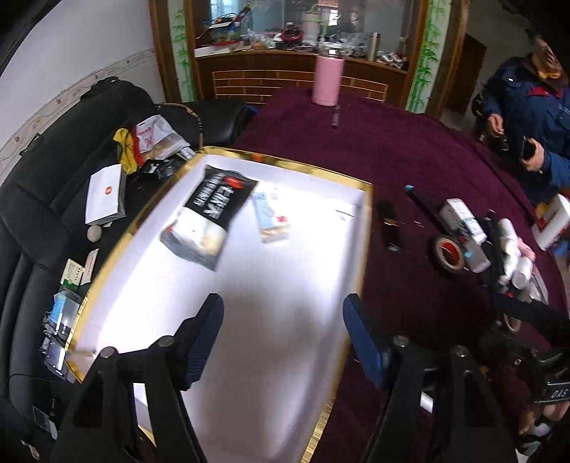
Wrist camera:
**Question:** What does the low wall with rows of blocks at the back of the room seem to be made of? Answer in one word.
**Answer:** Brick

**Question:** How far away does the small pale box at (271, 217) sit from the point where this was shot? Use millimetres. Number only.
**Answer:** 253

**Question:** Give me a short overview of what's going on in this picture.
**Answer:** A two-fingered black gripper is reaching over a large open container with a gold-coloured rim, which holds a couple of packets. To its right is a dark reddish table with a clutter of small items and a tall bottle, and a person stands at the far right. A black sofa strewn with more items is on the left.

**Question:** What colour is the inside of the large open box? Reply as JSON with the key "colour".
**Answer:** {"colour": "white"}

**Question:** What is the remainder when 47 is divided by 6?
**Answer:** The remainder is 5

